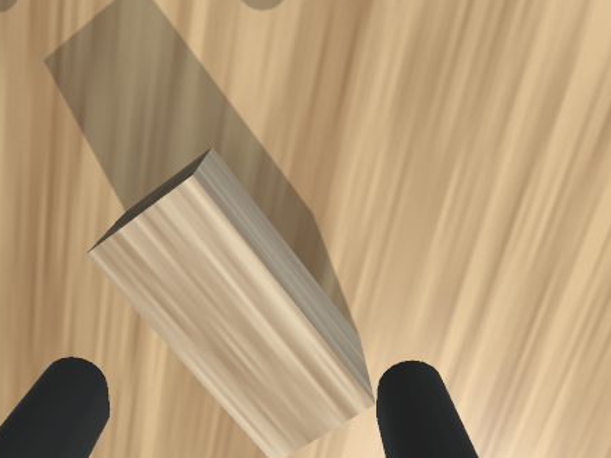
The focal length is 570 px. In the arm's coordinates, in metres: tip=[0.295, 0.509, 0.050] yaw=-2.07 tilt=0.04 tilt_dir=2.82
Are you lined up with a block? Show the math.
Block: at (238, 307)
Spot straight below the gripper: (252, 324)
Error right in the image ≈ -0.004 m
Error up in the image ≈ 0.005 m
Image right, in the arm's axes = (cos(yaw), sin(yaw)) = (cos(-2.07), sin(-2.07)) = (-0.479, -0.878)
Image up, in the arm's axes = (-sin(yaw), cos(yaw)) = (0.878, -0.479)
Move = error right × image right + error up × image up = -0.004 × (-0.479, -0.878) + 0.005 × (0.878, -0.479) = (0.006, 0.001) m
New position = tip + move = (0.295, 0.509) + (0.006, 0.001) = (0.301, 0.510) m
Length of the move = √(0.006² + 0.001²) = 0.006 m
Lined up (within 0.02 m)? 0.006 < 0.02, so yes
